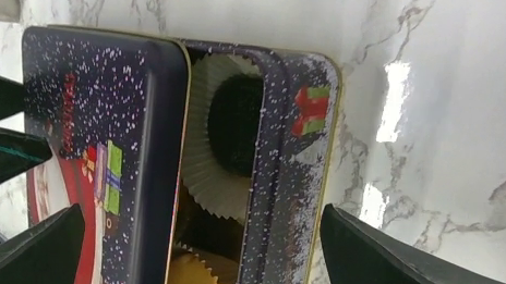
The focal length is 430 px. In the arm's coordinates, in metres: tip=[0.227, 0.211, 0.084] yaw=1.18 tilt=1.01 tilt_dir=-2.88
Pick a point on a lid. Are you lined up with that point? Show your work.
Lid: at (106, 93)
Going straight down, the gripper lands at: (309, 188)
Offset right in the image ≈ -0.058 m
Offset up in the image ≈ 0.045 m
Image right, in the arm's axes = (cos(yaw), sin(yaw)) = (cos(1.18), sin(1.18)) = (0.381, 0.925)
Image up, in the arm's axes = (-sin(yaw), cos(yaw)) = (-0.925, 0.381)
Move = offset right * image right + offset up * image up = -0.058 * (0.381, 0.925) + 0.045 * (-0.925, 0.381) = (-0.064, -0.037) m
Goal = tip + move = (0.227, 0.211) + (-0.064, -0.037) = (0.163, 0.174) m
Length of the move = sqrt((-0.064)^2 + (-0.037)^2) = 0.074 m
Lined up (within 0.02 m)? 0.074 >= 0.02, so no
